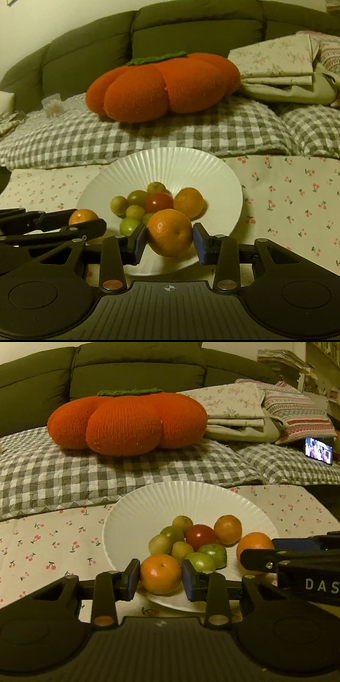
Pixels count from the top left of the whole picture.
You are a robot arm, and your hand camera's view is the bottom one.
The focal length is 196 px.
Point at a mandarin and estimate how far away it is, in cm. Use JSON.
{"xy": [161, 573], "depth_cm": 13.6}
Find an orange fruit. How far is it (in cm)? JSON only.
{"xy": [228, 529], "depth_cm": 22.4}
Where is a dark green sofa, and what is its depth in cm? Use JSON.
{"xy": [19, 394], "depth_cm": 53.8}
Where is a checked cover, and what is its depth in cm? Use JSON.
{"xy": [33, 483], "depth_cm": 28.0}
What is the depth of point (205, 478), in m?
0.345
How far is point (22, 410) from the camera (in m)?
0.566
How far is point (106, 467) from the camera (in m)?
0.319
